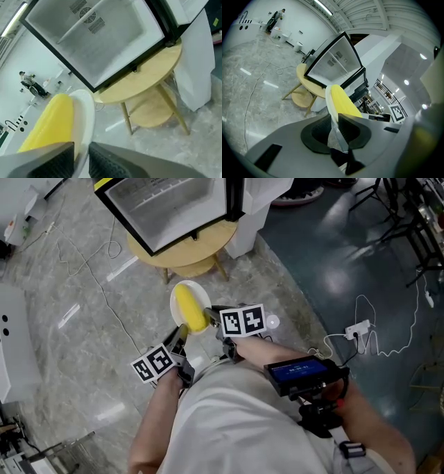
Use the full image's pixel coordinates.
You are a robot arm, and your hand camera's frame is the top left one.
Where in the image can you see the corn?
(49, 122)

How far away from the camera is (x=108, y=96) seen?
1.585ft

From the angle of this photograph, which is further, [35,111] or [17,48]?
[17,48]

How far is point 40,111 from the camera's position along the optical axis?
8.184ft

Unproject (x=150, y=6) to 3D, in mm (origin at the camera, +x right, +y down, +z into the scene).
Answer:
(160, -300, 357)

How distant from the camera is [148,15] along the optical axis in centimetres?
39.5

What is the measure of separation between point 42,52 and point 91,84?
3.745 m

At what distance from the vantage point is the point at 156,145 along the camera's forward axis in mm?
862

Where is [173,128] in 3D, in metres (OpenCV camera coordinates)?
(0.542, 0.320, 0.878)

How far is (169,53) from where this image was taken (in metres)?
0.430

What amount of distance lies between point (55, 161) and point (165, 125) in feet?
3.466

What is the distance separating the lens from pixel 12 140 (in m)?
1.453

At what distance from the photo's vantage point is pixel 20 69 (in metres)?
3.242

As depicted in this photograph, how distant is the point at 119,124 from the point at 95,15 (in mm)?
1071

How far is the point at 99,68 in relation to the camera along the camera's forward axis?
60.0cm

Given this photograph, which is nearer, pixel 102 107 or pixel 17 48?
pixel 102 107

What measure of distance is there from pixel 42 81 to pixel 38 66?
61.8 cm

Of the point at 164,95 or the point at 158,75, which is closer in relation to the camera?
the point at 158,75
